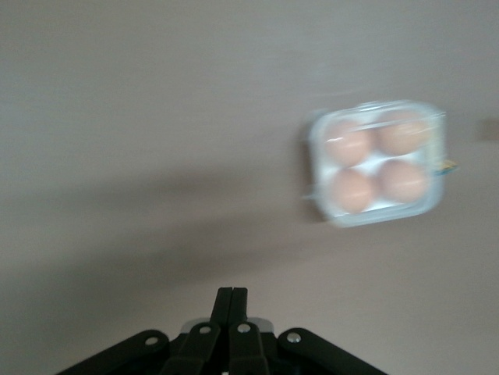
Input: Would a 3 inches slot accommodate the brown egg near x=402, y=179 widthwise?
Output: yes
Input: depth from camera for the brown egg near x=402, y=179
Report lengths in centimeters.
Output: 27.1
